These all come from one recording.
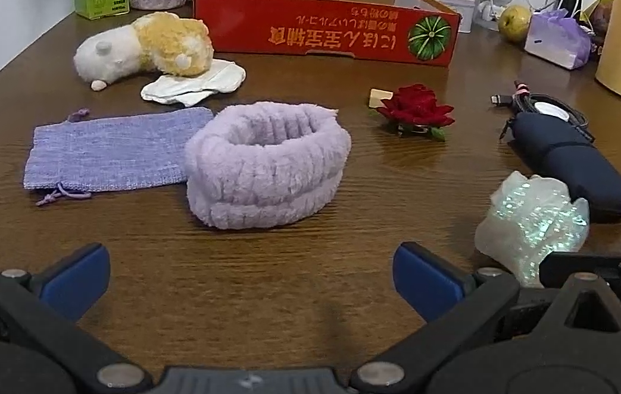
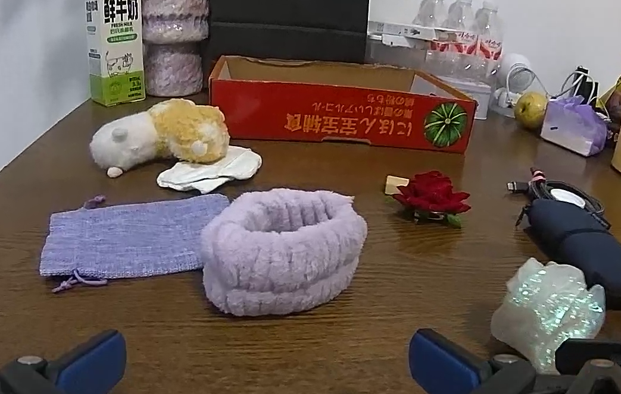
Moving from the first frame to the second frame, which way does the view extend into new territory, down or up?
up
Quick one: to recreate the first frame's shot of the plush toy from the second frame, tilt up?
no
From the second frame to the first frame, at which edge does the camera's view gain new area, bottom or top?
bottom
